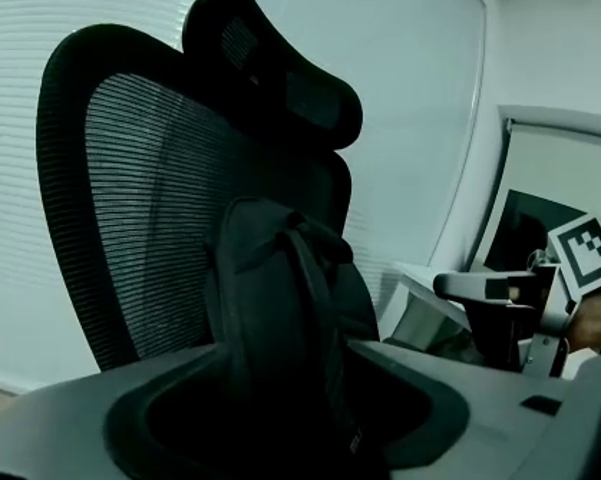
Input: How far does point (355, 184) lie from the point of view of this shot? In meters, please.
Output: Approximately 0.678m.
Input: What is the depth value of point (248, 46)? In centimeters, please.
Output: About 22.2cm from the camera.
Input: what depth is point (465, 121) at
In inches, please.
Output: Close to 34.0in.
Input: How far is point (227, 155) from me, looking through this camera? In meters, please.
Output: Its depth is about 0.274m.
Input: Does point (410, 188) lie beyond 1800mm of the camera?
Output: No.
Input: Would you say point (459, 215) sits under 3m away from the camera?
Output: Yes.
